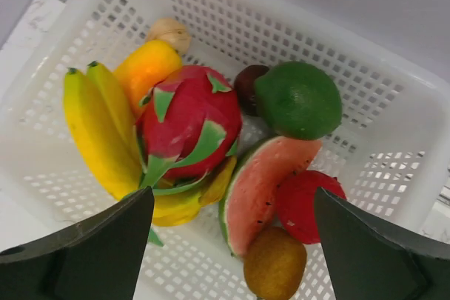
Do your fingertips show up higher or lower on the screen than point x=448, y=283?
The fingertips are higher in the picture.
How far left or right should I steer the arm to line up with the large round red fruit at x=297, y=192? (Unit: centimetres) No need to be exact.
About 6 cm right.
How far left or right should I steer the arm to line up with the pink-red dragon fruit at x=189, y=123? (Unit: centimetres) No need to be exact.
About 3 cm left.
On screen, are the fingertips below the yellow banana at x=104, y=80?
Yes.
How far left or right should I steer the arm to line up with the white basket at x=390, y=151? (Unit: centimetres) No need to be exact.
About 15 cm right.
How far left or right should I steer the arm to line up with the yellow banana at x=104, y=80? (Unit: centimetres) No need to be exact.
About 11 cm left.
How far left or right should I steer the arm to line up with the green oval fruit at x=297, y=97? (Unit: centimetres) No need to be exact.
About 5 cm right.
